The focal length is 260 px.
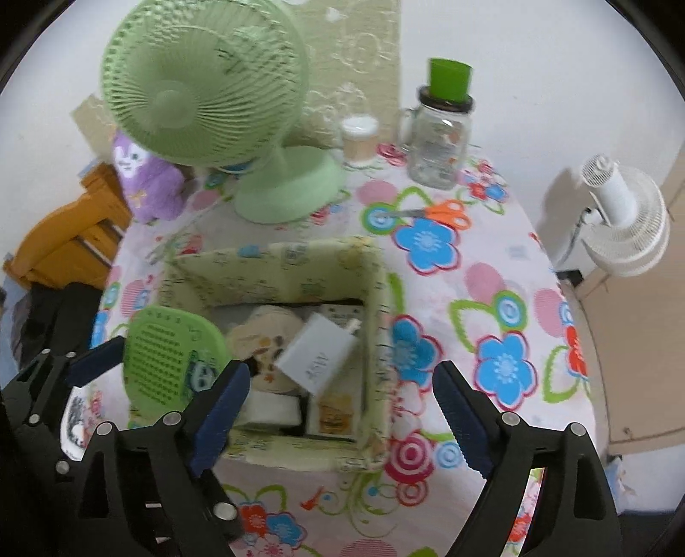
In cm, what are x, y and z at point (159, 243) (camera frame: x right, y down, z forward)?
(-31.0, -8.6, 36.8)

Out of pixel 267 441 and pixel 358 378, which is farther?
pixel 358 378

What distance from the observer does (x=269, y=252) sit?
0.201m

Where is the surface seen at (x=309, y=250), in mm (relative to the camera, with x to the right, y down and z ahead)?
(-24, -32, 198)

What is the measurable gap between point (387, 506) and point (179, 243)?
44.6 cm

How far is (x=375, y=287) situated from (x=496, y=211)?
0.278m

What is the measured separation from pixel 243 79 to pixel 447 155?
26.2 cm

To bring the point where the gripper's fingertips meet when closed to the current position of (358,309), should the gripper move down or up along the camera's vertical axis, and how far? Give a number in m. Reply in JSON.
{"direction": "up", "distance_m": 0.021}

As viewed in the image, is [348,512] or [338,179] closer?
[348,512]

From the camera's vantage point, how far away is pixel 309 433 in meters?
0.198

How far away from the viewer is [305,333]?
210 mm

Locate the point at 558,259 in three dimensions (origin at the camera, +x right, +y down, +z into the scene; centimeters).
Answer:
(58.4, -9.0, 52.5)

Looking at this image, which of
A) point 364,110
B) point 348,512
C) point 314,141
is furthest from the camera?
point 314,141

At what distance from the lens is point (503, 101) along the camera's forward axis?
32.4 cm

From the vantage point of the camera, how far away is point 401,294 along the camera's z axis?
0.281 m

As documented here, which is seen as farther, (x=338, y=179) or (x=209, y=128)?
(x=338, y=179)

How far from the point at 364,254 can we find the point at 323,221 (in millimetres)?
166

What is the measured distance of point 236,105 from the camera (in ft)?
0.527

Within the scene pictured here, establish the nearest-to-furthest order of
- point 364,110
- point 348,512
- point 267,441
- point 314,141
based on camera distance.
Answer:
point 267,441
point 348,512
point 364,110
point 314,141

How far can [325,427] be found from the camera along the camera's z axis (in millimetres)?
199

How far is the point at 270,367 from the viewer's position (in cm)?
22.2

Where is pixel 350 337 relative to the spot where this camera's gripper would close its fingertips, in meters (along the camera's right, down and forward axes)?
(0.007, -0.002, 0.076)

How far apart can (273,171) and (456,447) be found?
40.7cm

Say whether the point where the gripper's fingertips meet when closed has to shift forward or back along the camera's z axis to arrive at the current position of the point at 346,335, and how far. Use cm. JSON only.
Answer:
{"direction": "forward", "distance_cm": 7.7}

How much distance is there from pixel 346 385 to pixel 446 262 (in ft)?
0.604

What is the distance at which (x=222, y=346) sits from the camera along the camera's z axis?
0.424 feet

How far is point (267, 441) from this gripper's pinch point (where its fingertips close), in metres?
0.090
